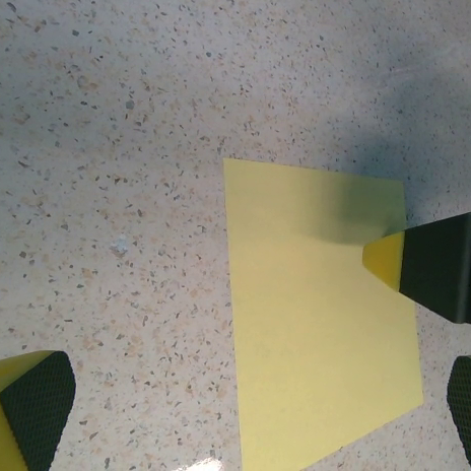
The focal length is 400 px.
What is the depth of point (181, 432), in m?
0.195
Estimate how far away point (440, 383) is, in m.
0.352
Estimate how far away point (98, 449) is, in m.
0.171
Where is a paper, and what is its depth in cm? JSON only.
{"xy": [326, 336], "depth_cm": 26.7}
